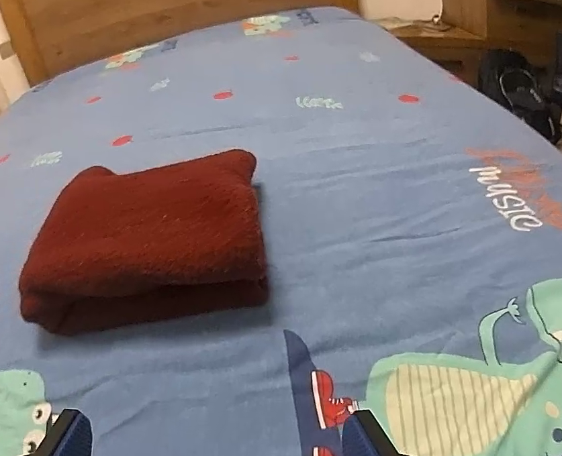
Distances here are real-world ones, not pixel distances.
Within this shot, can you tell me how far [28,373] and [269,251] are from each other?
11.23 inches

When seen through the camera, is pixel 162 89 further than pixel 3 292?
Yes

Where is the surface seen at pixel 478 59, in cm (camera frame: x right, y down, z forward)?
(85.4, -75.0, 153.9)

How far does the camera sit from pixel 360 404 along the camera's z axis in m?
0.293

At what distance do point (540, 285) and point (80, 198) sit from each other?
1.637 ft

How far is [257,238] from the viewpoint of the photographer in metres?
0.355

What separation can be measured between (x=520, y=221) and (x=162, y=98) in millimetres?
810

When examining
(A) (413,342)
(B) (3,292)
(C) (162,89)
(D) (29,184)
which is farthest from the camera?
(C) (162,89)

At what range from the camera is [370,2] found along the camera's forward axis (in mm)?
1741

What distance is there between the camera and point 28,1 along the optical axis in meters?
1.468

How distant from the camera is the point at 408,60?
0.992 meters

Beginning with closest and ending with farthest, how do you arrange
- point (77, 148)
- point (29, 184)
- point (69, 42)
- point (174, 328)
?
point (174, 328) < point (29, 184) < point (77, 148) < point (69, 42)

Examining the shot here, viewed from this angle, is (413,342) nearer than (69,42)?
Yes

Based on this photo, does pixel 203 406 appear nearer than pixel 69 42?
Yes

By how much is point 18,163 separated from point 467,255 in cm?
90.4

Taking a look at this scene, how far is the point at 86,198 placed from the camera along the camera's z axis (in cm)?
43.1

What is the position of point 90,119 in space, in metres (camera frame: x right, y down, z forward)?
(-0.451, -0.283, 0.924)

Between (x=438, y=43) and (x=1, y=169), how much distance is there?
1.593 meters

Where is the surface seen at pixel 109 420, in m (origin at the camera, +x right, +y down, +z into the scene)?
(-0.142, 0.158, 0.297)

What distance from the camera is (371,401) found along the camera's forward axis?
0.964 feet

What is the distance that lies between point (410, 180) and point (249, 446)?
1.275ft

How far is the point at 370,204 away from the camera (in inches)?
19.43

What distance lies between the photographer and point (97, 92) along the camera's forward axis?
1128 millimetres
